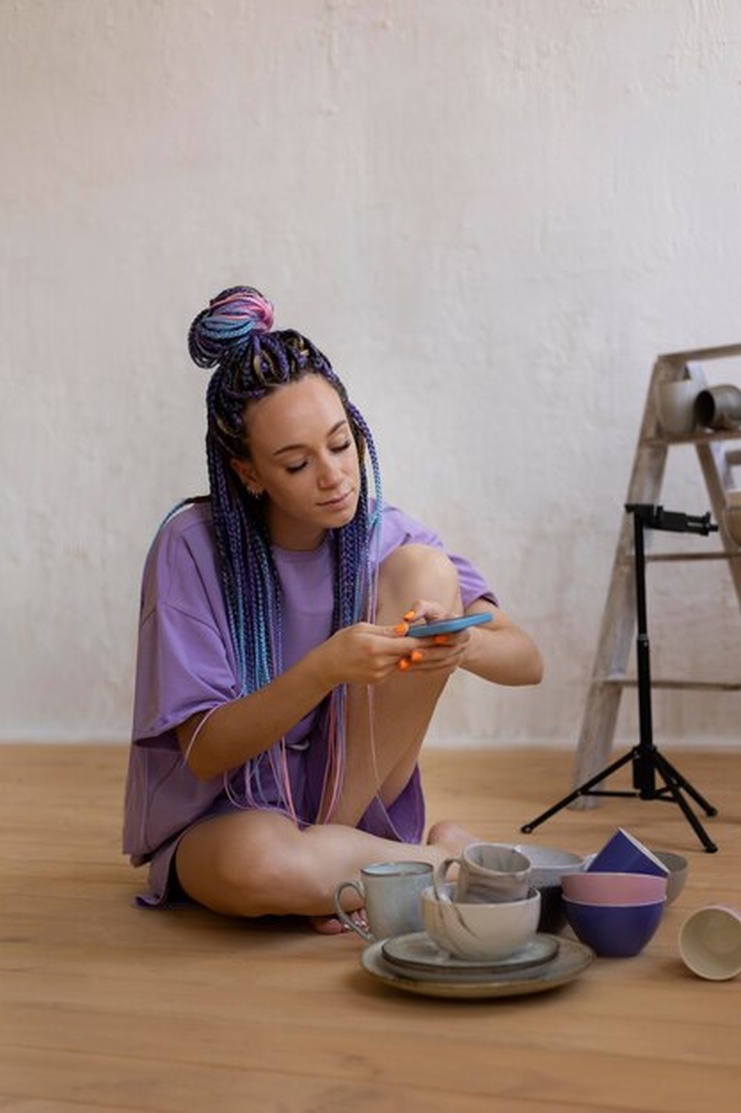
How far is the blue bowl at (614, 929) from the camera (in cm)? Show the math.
Edges: (564, 909), (663, 911)
Physical size ≈ 12.1 cm
Size in the image = sqrt((663 - 564)^2 + (911 - 909)^2) = 99 px
Focal length ≈ 1360 px
Depth = focal length * physical size / size in the image = 1360 * 12.1 / 99 = 166.2 cm
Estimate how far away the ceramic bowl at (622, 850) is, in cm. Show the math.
Edges: (586, 866), (668, 873)
Physical size ≈ 10.6 cm
Size in the image = sqrt((668 - 586)^2 + (873 - 866)^2) = 82 px
Depth = focal length * physical size / size in the image = 1360 * 10.6 / 82 = 175.8 cm
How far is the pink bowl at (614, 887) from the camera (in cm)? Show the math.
Edges: (562, 888), (666, 892)
Physical size ≈ 12.8 cm
Size in the image = sqrt((666 - 562)^2 + (892 - 888)^2) = 104 px
Depth = focal length * physical size / size in the image = 1360 * 12.8 / 104 = 167.4 cm
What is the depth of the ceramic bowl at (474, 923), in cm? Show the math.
Edges: (423, 921), (537, 929)
Physical size ≈ 12.4 cm
Size in the image = sqrt((537 - 423)^2 + (929 - 921)^2) = 114 px
Depth = focal length * physical size / size in the image = 1360 * 12.4 / 114 = 147.9 cm
